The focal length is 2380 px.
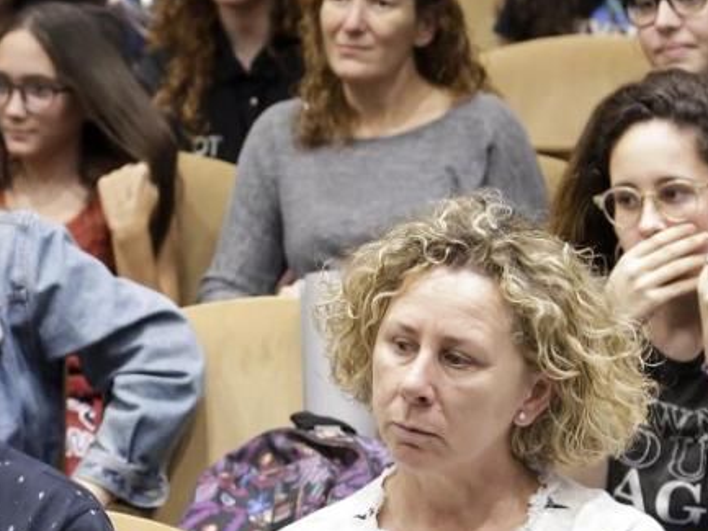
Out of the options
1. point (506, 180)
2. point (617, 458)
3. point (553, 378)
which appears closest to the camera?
point (553, 378)

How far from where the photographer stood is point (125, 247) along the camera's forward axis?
3903 millimetres

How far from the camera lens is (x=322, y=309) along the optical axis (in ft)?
8.92

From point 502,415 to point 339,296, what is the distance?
0.26 meters

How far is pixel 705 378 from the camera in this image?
3.06m

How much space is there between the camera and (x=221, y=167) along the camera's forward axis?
427cm

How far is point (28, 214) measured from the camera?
11.0 ft

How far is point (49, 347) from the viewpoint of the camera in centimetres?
332

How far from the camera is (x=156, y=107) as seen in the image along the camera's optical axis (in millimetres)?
4163

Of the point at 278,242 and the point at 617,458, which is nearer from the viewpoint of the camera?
the point at 617,458

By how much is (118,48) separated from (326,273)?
4.02 ft

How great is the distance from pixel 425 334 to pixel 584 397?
0.61 feet

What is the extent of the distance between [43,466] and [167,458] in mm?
655

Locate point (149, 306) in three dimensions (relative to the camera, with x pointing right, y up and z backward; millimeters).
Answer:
(-285, -57, -3305)

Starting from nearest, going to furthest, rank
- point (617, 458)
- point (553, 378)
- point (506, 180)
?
1. point (553, 378)
2. point (617, 458)
3. point (506, 180)

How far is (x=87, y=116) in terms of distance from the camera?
157 inches

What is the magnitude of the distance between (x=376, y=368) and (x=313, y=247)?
5.11ft

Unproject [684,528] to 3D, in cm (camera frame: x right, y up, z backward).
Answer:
(42, -33, -302)

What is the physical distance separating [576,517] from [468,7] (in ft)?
9.13

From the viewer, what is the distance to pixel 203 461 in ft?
11.0

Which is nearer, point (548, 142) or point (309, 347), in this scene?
point (309, 347)

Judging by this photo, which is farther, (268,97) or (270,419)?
(268,97)

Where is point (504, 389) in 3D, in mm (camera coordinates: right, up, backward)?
(157, -130, -2490)
